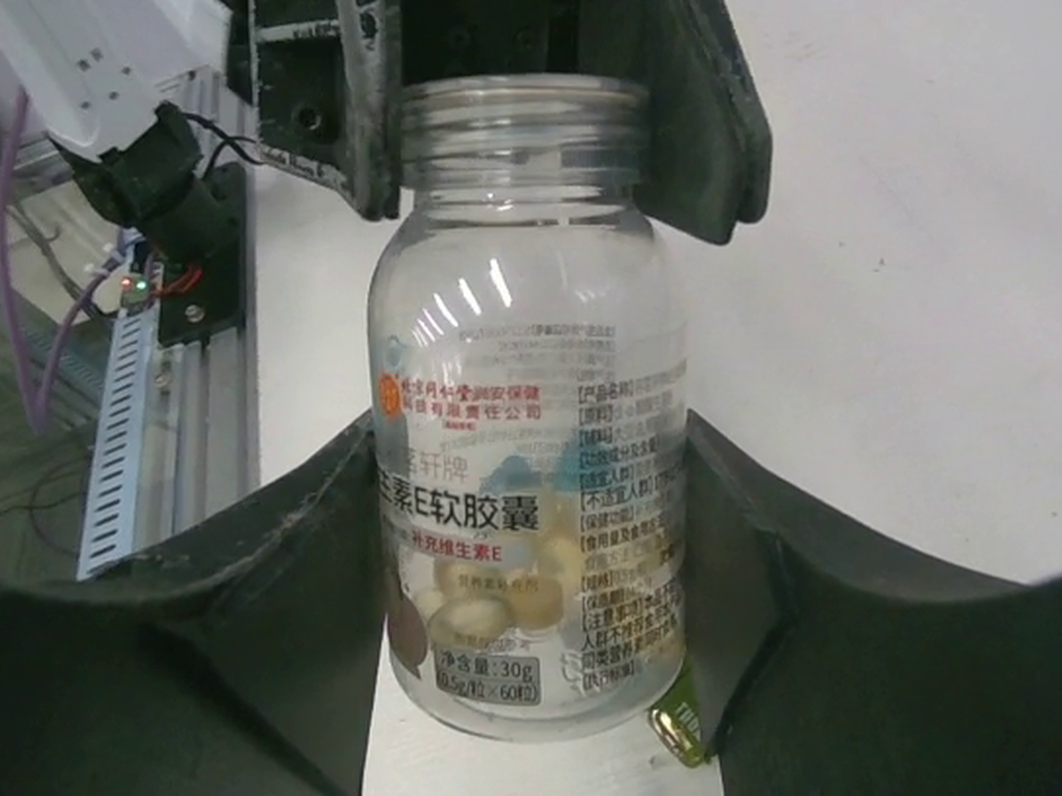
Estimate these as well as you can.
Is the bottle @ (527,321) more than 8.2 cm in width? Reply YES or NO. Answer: NO.
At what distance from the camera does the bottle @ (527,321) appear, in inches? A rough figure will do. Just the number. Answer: 4
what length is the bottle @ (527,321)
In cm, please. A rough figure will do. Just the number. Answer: 9
